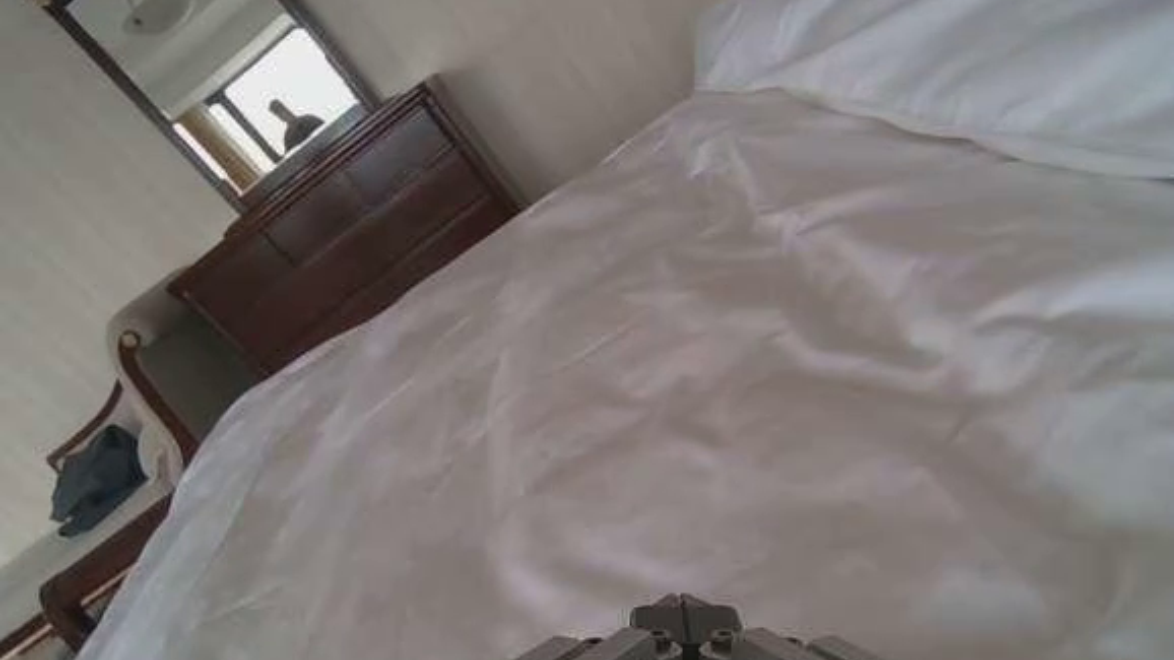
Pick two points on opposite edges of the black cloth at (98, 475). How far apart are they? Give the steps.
Physical span ~ 42.0 cm
Edges: (51, 517), (137, 443)
Apparent span = sqrt((137 - 51)**2 + (517 - 443)**2) = 113 px
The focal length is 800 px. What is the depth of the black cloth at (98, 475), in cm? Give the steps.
Distance = focal length * physical span / apparent span = 800 * 42.0 / 113 = 297.3 cm
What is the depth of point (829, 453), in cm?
42.5
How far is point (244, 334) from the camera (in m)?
2.825
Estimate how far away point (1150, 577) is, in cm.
27.4
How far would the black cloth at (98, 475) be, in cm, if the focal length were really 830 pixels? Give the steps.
Distance = focal length * physical span / apparent span = 830 * 42.0 / 113 = 308.5 cm
